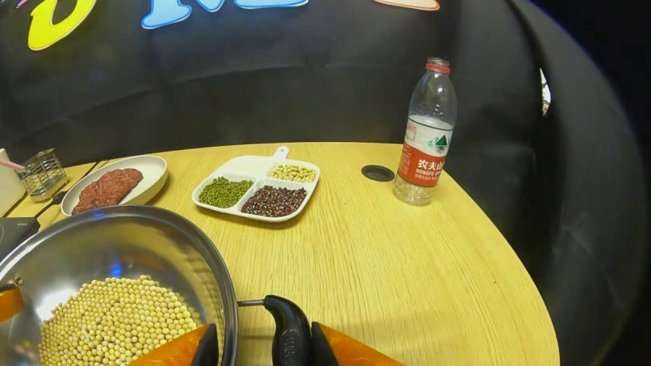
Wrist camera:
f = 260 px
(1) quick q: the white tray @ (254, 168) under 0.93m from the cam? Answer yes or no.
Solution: Yes
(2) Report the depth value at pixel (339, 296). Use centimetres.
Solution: 21.2
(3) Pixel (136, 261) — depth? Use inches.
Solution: 7.3
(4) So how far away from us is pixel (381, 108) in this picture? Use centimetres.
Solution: 54.8
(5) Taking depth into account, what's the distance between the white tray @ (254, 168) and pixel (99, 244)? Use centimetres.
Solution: 26.5
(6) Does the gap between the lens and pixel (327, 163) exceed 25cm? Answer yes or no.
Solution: Yes
